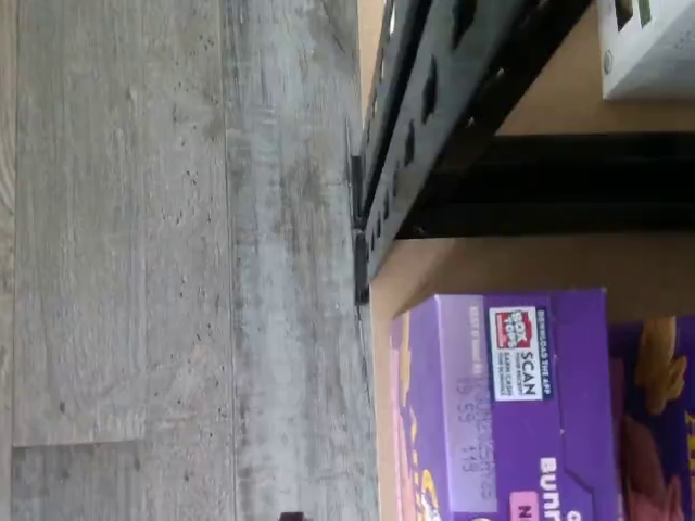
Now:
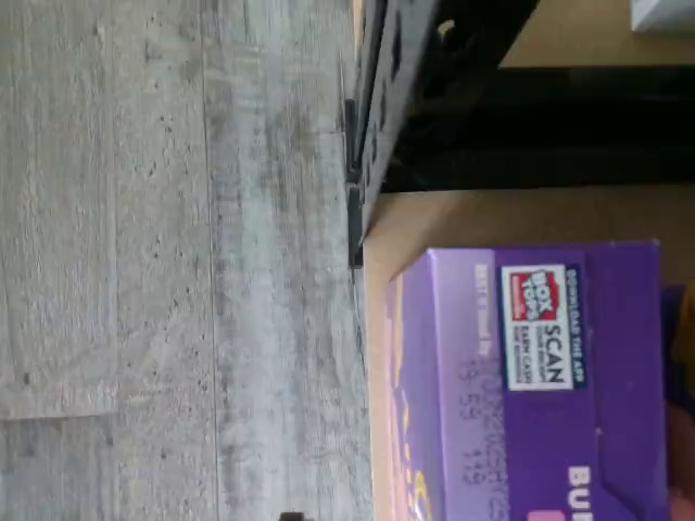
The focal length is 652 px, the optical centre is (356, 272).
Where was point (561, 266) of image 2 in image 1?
[533, 307]
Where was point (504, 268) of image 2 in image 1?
[491, 309]
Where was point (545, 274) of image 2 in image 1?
[521, 313]
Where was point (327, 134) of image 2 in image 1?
[335, 185]
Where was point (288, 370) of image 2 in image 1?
[300, 399]
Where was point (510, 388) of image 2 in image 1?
[496, 399]
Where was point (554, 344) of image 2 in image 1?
[528, 366]
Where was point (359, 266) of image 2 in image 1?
[365, 303]
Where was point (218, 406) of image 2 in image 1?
[237, 432]
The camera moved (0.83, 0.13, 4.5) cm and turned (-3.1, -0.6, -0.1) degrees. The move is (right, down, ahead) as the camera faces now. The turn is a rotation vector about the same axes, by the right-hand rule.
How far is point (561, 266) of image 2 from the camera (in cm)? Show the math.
In image 1: (533, 307)
Lens distortion: small
Corrected for the turn = (533, 307) rotated by (3.1, 0.6, 0.1) degrees = (540, 272)
Shift in x = 540 − 561 = -21 px
Pixels from centre = 540 − 356 = 184 px
Depth = (focal length × move right − pixels from centre × move ahead) ÷ shift = (652 × 0.83 − 184 × 4.5) ÷ (-21) = (541.16 − 828) ÷ (-21) = -286.84 ÷ (-21) = 13.7 cm
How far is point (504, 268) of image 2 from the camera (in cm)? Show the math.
In image 1: (491, 309)
Lens distortion: small
Corrected for the turn = (491, 309) rotated by (3.1, 0.6, 0.1) degrees = (498, 274)
Shift in x = 498 − 504 = -6 px, too small to triangulate
Depth by eye ≈ 13.2 cm
